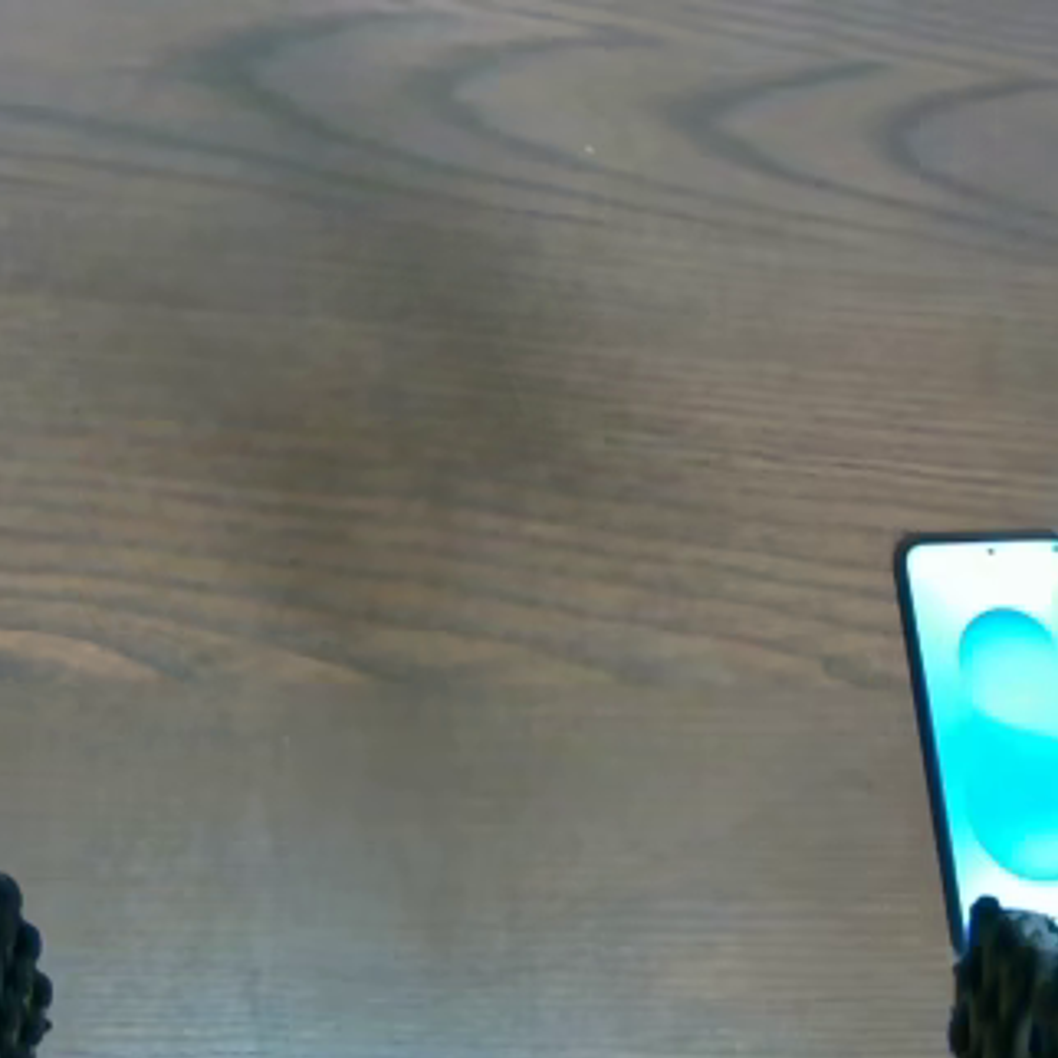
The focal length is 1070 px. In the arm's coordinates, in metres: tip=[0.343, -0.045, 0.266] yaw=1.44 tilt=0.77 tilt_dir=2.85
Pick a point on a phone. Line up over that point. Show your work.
Phone: at (1013, 704)
Spot straight below the gripper: (377, 932)
Error right in the image ~ 0.233 m
Error up in the image ~ 0.082 m
Image right, in the arm's axes = (cos(yaw), sin(yaw)) = (cos(1.44), sin(1.44)) = (0.130, 0.991)
Image up, in the arm's axes = (-sin(yaw), cos(yaw)) = (-0.991, 0.130)
Move = error right * image right + error up * image up = 0.233 * (0.130, 0.991) + 0.082 * (-0.991, 0.130) = (-0.051, 0.242) m
Target = tip + move = (0.343, -0.045) + (-0.051, 0.242) = (0.292, 0.197) m
Length of the move = sqrt((-0.051)**2 + 0.242**2) = 0.247 m
Lined up to begin with (within 0.02 m)? 0.247 >= 0.02, so no
